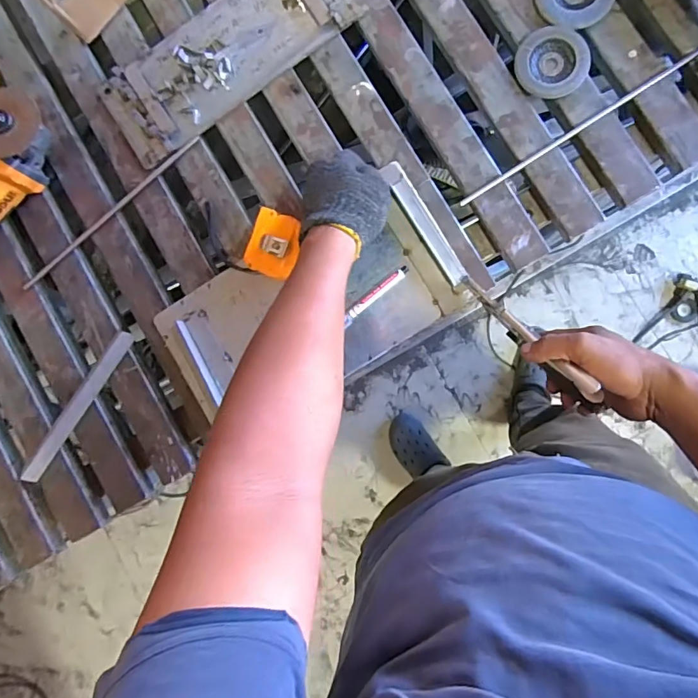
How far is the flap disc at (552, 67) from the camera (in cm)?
57.3
